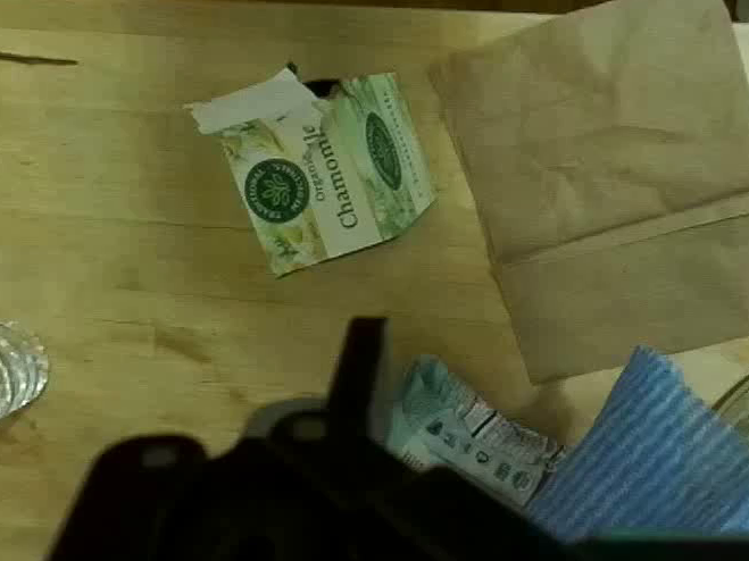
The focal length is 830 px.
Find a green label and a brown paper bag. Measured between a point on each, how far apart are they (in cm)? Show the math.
Green label: at (273, 178), depth ≈ 39.8 cm
Brown paper bag: at (597, 105), depth ≈ 47.5 cm
Offset in the image plane ≈ 17.5 cm
Depth offset = 47.5 - 39.8 = 7.7 cm
Total distance = √(offset in the image plane² + depth offset²) = √(17.5² + 7.7²) = 19.1 cm
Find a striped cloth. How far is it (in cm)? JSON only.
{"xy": [662, 474], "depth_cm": 31.7}
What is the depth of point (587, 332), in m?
0.507
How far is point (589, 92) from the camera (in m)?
0.474
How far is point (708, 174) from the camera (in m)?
0.474
